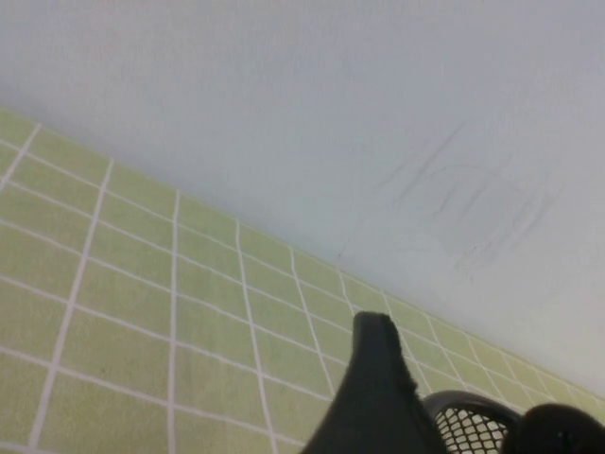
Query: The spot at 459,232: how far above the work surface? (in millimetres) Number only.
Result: 77
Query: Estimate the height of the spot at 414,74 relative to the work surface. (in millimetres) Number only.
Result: 161
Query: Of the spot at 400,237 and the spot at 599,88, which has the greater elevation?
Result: spot at 599,88
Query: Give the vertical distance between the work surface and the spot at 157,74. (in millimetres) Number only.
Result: 69
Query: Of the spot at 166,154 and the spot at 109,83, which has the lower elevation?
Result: spot at 166,154
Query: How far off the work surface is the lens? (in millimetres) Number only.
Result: 160
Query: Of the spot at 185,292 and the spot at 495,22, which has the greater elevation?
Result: spot at 495,22
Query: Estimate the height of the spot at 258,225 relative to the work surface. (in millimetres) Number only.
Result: 0
